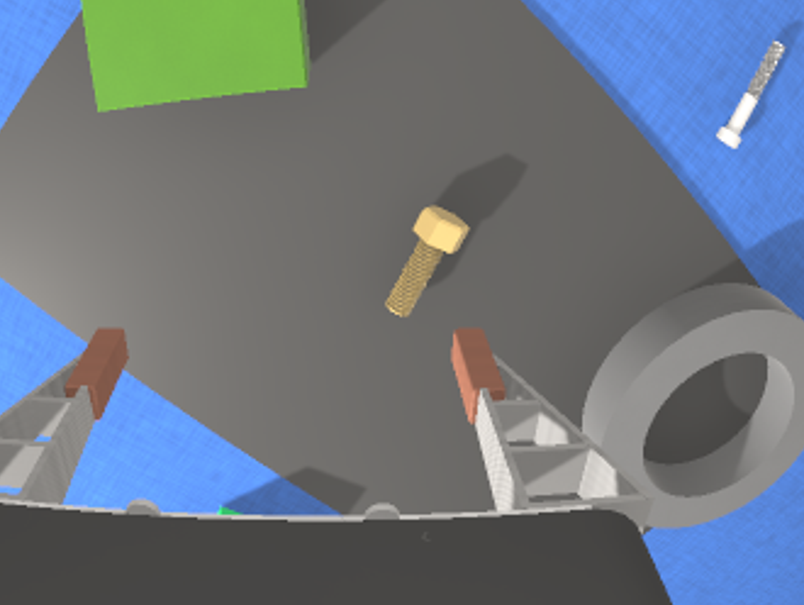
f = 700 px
### What two moves in the plane perpendicular to the gripper's axis would put the TCP in line with the block at (198, 37), in cm?
2.5 left, 6.4 up

### What tool-frame translation puts the tip on the bolt at (751, 96), in cm?
16.5 right, 4.7 up, 9.0 forward

### From what the wrist cam shows, up or down to be dead-on the roll of tape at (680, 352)?
down

### Depth reading at the block at (198, 37), in cm?
17.6

### How far must you still advance to be level with the roll of tape, in cm?
7.0

### Shift needed to aim at the spot at pixel (673, 167), excluding any forward motion, in cm?
13.9 right, 1.6 up

